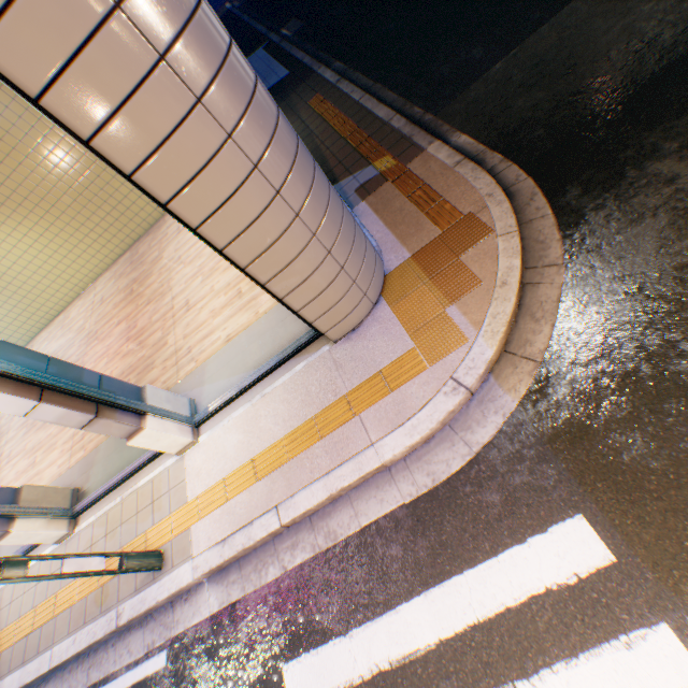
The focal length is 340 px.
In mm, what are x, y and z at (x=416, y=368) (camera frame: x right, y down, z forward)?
(802, 267, 3801)

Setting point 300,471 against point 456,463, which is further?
point 300,471

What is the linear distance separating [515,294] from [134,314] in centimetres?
804

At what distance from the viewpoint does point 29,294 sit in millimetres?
9938

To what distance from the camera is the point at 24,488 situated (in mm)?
5457

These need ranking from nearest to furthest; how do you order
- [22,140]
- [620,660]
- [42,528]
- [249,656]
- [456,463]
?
[620,660]
[456,463]
[249,656]
[42,528]
[22,140]

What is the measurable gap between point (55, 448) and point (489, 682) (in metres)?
8.55

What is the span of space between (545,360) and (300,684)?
3881 mm

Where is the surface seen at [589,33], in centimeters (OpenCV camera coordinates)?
(349, -441, 489)

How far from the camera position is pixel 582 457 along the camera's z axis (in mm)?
2912

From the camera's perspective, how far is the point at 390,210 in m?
5.11

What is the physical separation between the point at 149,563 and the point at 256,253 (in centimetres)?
408

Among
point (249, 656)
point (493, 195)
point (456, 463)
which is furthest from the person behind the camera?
point (493, 195)

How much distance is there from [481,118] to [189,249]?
646 cm

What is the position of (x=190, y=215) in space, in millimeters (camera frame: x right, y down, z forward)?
(-1217, -1020, 2732)

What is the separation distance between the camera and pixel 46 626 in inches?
199

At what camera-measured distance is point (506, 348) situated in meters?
3.59

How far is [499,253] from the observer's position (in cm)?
389

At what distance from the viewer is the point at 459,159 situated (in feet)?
15.9

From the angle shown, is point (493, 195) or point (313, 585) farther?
point (493, 195)

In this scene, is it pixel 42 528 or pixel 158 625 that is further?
pixel 42 528

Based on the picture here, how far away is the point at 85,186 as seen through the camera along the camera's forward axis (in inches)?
338

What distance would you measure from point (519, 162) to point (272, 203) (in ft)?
11.6
